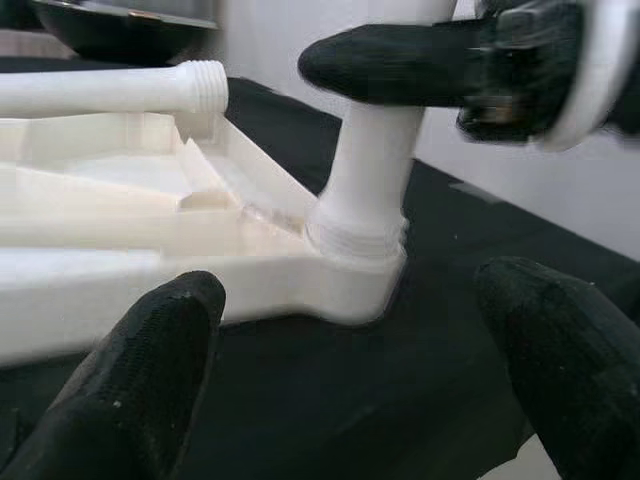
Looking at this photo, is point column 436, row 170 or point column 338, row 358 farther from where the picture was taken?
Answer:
point column 436, row 170
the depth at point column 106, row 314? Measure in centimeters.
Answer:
17.5
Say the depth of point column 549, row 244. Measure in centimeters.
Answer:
41.2
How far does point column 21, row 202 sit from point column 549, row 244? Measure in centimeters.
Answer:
43.9
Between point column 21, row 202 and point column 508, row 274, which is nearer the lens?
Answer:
point column 508, row 274
